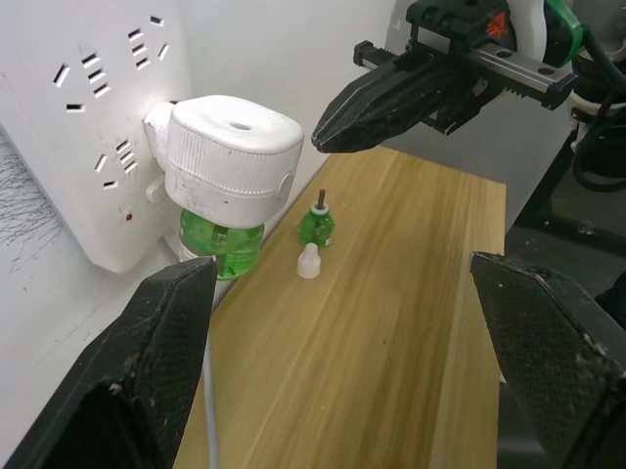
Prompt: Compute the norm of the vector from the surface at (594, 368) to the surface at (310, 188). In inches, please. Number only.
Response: 20.2

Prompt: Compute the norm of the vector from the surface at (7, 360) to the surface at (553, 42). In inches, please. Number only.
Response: 12.8

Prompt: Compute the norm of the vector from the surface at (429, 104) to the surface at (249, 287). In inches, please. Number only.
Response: 12.0

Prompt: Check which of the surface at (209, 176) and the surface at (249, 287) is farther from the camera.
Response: surface at (249, 287)

